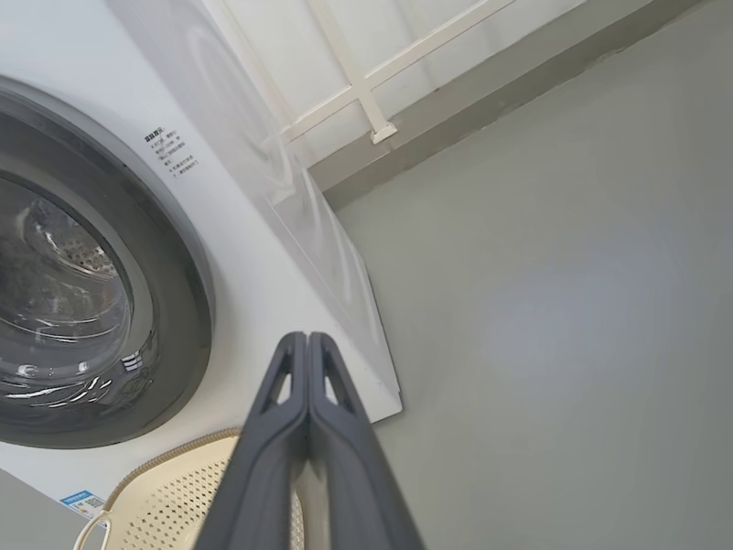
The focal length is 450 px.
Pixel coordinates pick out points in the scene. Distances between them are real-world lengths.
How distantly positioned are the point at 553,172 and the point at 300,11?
0.667m

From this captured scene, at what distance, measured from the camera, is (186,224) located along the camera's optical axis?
1.318 ft

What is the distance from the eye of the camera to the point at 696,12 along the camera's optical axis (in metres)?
1.041

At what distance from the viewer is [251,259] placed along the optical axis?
1.467 feet

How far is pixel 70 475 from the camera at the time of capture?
596mm

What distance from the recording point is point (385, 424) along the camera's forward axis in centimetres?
62.3

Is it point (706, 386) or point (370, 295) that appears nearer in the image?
point (706, 386)

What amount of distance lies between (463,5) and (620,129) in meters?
0.492

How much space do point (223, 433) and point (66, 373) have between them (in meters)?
0.215

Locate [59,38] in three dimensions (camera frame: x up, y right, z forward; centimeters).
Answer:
(19.0, -24.2, 31.4)

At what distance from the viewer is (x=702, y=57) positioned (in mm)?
909

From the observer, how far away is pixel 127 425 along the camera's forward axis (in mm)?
502

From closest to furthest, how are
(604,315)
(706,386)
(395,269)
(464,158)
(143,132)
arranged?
(143,132) < (706,386) < (604,315) < (395,269) < (464,158)

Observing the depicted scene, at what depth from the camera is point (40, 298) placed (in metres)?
0.472

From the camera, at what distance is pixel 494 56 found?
1213 millimetres

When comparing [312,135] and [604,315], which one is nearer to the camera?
[604,315]

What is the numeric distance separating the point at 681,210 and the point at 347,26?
79.8 cm

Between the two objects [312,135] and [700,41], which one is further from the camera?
[312,135]

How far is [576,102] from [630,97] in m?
0.106

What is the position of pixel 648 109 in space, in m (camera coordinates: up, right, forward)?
(0.299, 0.503, 0.870)

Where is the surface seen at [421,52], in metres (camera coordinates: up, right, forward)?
(0.520, 0.127, 1.062)

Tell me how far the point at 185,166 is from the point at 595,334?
1.676 ft

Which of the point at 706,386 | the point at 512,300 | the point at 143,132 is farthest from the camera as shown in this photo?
the point at 512,300
